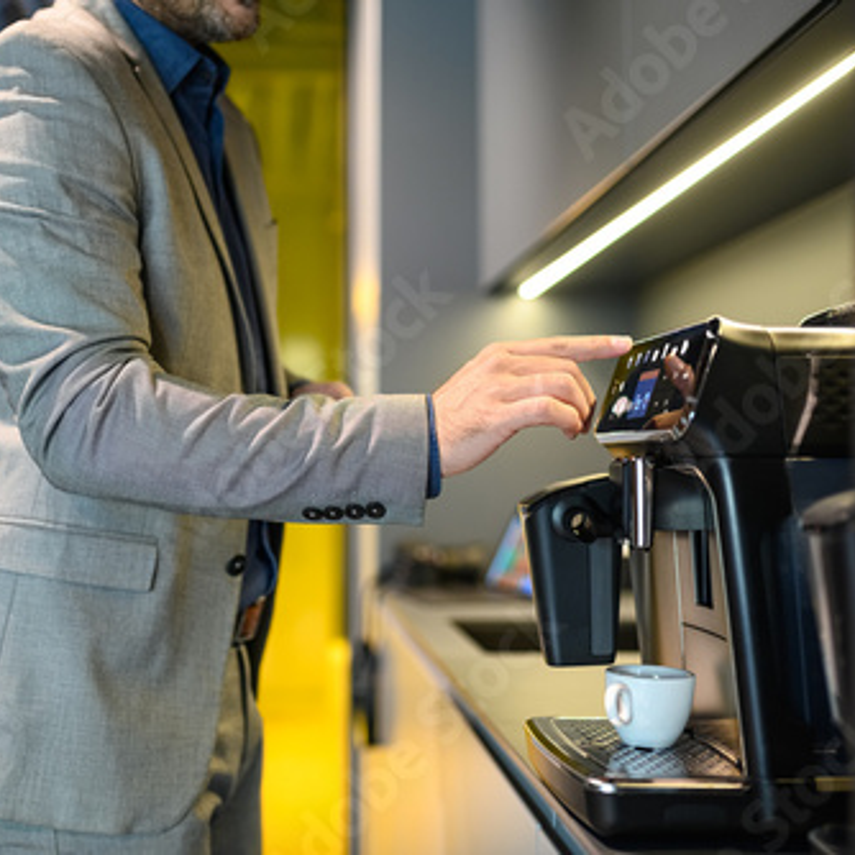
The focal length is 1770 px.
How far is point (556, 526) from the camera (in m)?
1.45
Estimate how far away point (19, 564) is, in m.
1.47
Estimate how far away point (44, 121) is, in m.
1.40
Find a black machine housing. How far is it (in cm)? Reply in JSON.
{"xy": [705, 579], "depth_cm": 137.4}
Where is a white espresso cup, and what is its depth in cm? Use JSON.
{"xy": [648, 702], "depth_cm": 134.7}
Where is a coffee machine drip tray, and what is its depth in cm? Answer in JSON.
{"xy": [641, 779], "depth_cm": 128.8}
